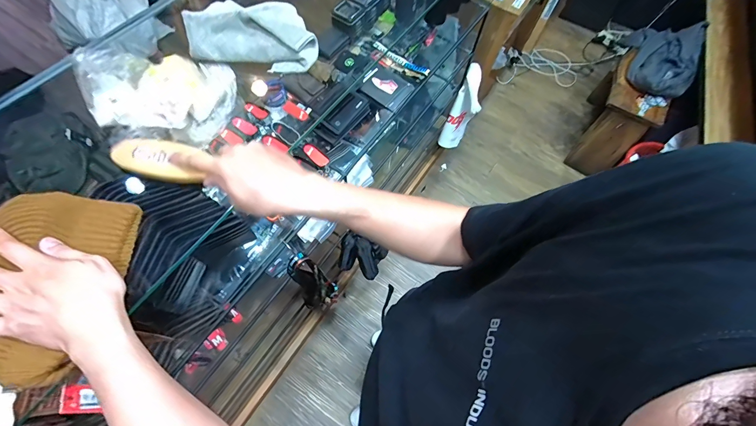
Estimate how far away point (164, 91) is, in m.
0.387
